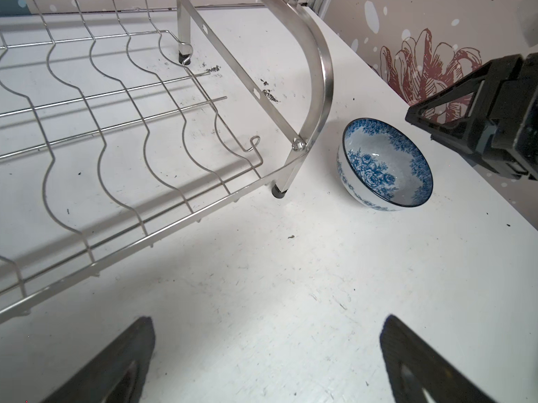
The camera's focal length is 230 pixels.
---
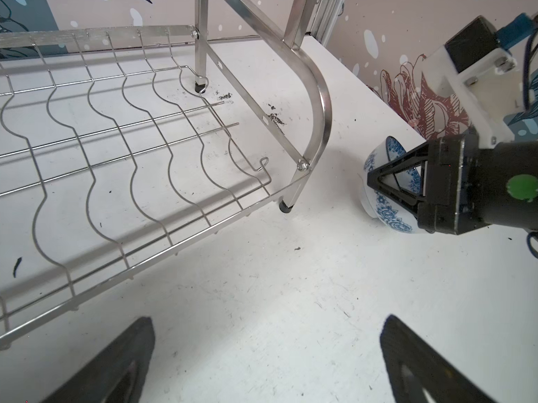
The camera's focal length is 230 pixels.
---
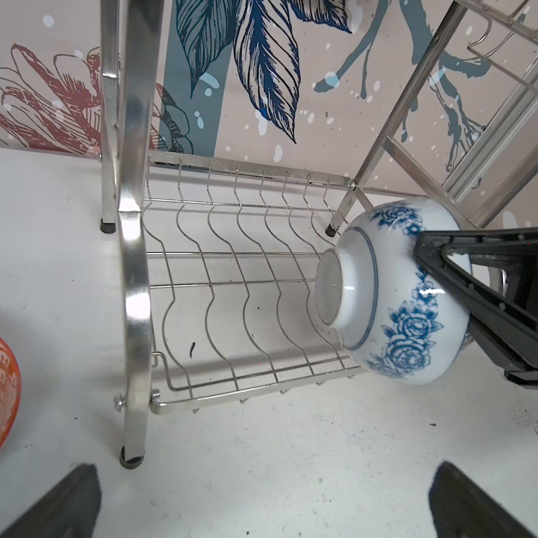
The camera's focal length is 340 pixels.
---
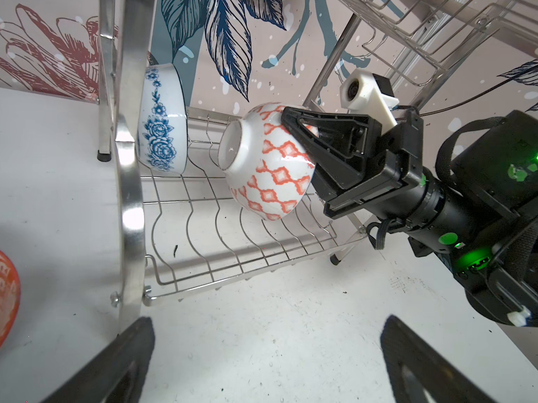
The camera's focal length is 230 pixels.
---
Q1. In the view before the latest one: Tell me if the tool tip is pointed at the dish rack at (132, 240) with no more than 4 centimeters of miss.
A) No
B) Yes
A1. A

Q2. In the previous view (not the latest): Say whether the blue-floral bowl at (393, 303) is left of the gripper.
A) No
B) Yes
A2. A

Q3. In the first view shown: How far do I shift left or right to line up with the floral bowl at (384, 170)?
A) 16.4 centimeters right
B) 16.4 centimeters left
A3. A

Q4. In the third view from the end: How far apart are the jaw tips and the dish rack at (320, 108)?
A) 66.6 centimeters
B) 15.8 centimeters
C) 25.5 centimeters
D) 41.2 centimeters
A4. B

